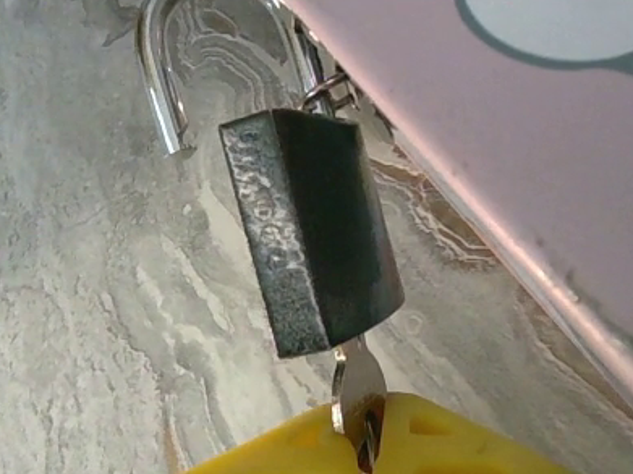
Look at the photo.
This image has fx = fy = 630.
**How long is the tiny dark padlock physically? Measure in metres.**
0.029 m.

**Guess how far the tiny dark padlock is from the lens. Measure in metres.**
0.077 m.

